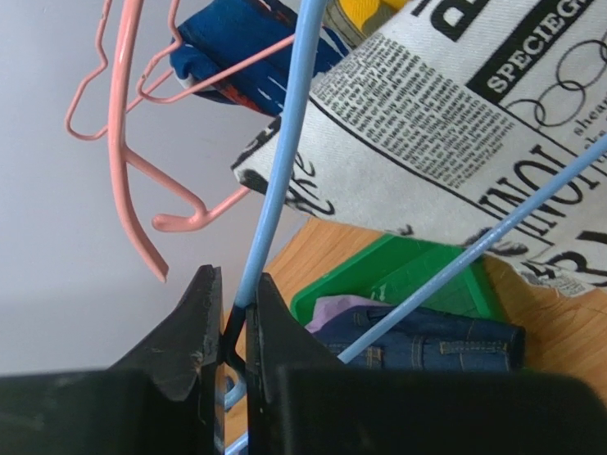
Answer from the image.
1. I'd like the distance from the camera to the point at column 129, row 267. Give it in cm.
76.8 centimetres.
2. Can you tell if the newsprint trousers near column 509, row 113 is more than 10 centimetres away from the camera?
Yes.
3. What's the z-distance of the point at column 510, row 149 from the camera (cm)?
21.8 centimetres.
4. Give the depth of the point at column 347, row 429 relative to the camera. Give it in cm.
3.3 centimetres.
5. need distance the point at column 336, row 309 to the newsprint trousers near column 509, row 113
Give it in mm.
468 millimetres.
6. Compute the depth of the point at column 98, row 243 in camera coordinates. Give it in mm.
716 millimetres.
